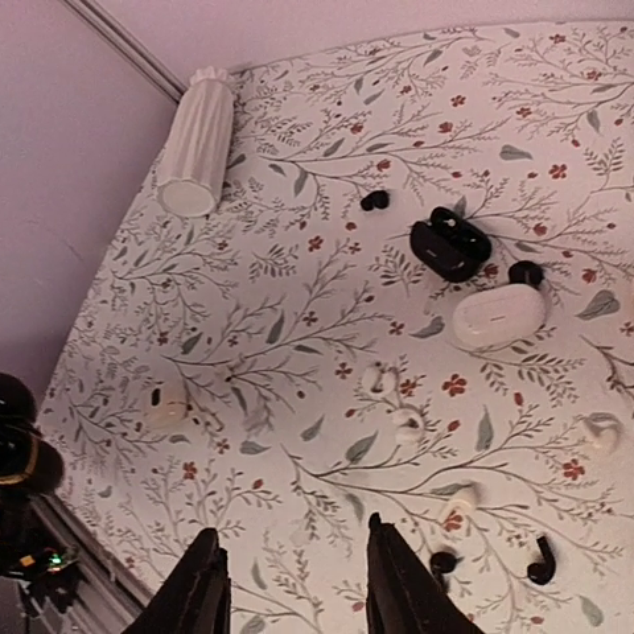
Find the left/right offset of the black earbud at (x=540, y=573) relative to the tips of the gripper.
Approximately 0.155m right.
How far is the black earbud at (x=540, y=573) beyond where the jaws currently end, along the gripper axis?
0.067m or so.
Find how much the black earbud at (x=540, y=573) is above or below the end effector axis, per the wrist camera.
Offset is 0.153m down.
